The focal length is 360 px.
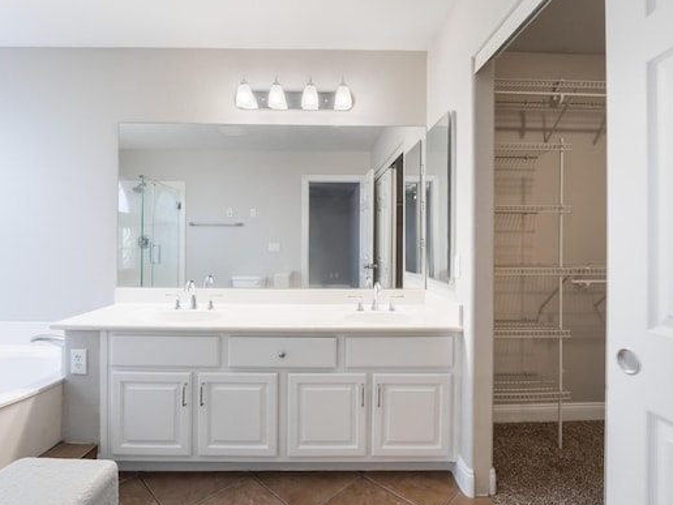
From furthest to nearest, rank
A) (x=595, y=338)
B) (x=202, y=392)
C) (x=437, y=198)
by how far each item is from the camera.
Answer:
1. (x=595, y=338)
2. (x=437, y=198)
3. (x=202, y=392)

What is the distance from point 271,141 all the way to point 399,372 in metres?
1.60

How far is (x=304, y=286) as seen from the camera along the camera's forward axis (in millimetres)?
2352

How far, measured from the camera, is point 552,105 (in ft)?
7.81

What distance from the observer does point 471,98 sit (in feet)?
5.60

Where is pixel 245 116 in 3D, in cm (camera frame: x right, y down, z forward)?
(-59, -88, 229)

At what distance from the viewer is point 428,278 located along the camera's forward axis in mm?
2306

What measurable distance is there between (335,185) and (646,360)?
5.90ft

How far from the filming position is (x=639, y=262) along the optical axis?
873mm

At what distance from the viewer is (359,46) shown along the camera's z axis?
7.42ft

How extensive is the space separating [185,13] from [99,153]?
1.02 meters

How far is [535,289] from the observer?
245cm

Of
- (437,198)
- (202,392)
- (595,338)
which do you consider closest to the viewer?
(202,392)

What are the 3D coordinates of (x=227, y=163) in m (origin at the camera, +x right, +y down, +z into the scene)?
(-0.72, -0.58, 2.30)

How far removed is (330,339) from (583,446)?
1.72m

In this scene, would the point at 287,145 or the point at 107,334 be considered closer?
the point at 107,334

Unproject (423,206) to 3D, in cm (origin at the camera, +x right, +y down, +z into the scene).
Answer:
(54, -29, 227)

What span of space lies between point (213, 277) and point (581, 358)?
254cm

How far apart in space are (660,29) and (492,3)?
916 mm

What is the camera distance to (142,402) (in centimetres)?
177

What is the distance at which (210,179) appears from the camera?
2293mm

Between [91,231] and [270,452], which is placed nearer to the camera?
[270,452]
